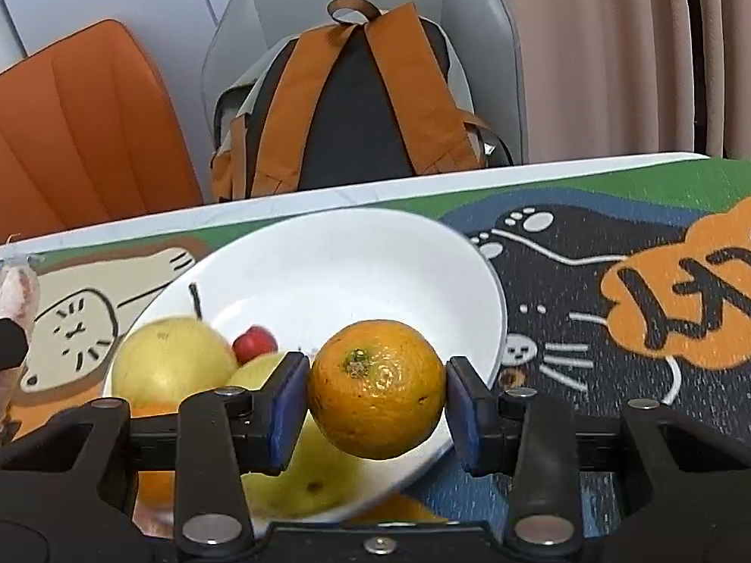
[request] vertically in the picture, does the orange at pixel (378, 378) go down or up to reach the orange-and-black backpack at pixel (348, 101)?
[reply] up
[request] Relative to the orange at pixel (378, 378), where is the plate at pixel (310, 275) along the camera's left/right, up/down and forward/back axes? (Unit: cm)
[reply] 4.0cm to the left; 0.6cm up; 20.5cm forward
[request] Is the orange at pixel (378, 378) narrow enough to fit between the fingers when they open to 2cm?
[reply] nope
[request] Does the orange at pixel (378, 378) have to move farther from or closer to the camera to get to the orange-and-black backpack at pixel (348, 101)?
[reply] farther
